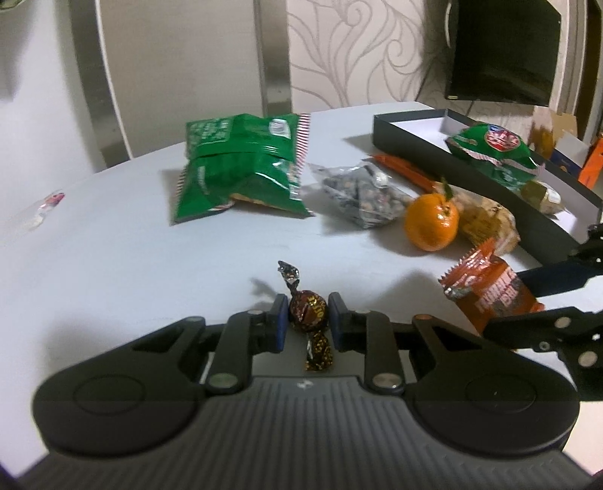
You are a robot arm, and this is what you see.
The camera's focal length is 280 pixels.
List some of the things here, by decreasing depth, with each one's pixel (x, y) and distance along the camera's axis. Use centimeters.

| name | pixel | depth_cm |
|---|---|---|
| orange stick snack | [402, 166] | 29.0 |
| clear plastic candy bag | [364, 193] | 21.9 |
| green snack bag | [245, 157] | 21.8 |
| green snack bag | [498, 153] | 21.5 |
| black shallow box | [542, 238] | 18.2 |
| beige snack packet | [482, 218] | 18.1 |

